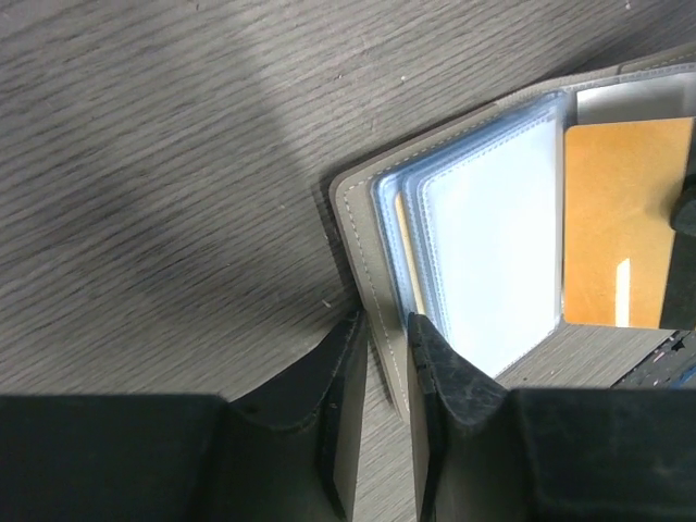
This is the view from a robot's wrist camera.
camera to pixel 187,81 distance pls 10.1 centimetres
camera to pixel 498,243 distance pls 15.2 centimetres
camera to pixel 682,324 distance pls 16.3 centimetres
camera to pixel 657,157 distance pls 13.6 centimetres
camera to pixel 552,248 distance pls 16.5 centimetres
